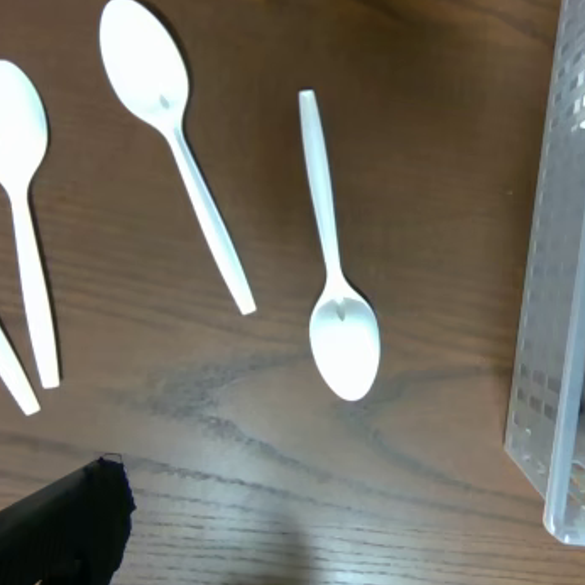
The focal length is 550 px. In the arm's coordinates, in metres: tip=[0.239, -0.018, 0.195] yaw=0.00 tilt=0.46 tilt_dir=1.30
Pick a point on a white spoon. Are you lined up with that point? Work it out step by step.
White spoon: pixel (342, 318)
Going straight down, the gripper lands at: (316, 354)
Offset right in the image: about 0.014 m
Offset up in the image: about 0.020 m
Image right, in the arm's axes = (cos(yaw), sin(yaw)) = (cos(0.00), sin(0.00)) = (1.000, 0.000)
Image up, in the arm's axes = (-sin(yaw), cos(yaw)) = (0.000, 1.000)
Move = offset right * image right + offset up * image up = 0.014 * (1.000, 0.000) + 0.020 * (0.000, 1.000) = (0.014, 0.020) m
Goal = tip + move = (0.239, -0.018) + (0.014, 0.020) = (0.253, 0.002) m
Distance to move = sqrt(0.014^2 + 0.020^2) = 0.024 m
Lined up (within 0.02 m)? 0.024 >= 0.02, so no
